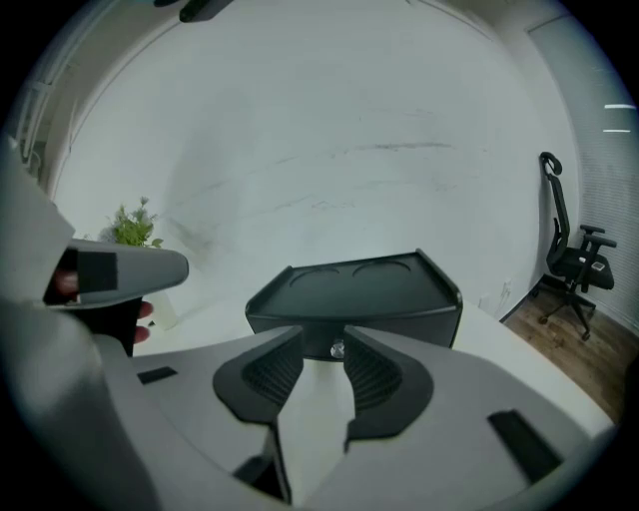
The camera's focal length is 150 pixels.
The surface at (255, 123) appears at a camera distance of 11 inches.
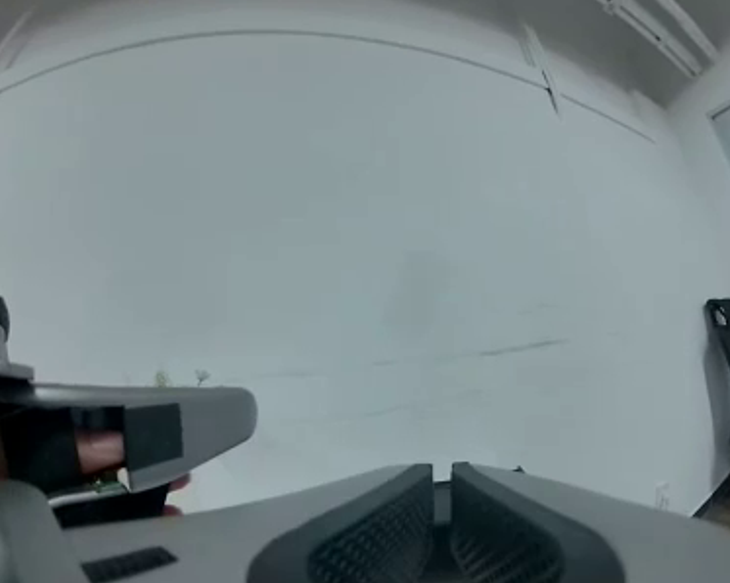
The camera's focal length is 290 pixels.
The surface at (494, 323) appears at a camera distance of 27 inches.
